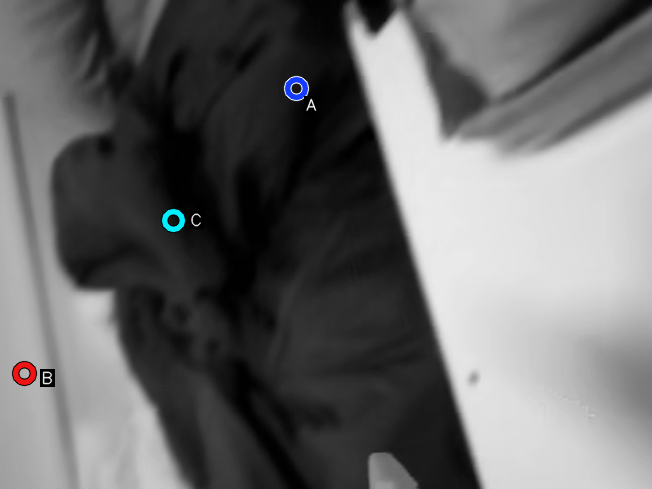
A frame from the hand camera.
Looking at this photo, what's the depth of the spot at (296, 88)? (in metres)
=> 0.394 m
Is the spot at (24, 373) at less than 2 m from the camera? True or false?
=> True
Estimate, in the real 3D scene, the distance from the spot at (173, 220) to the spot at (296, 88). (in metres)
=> 0.179 m
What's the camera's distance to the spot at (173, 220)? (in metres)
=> 0.463 m
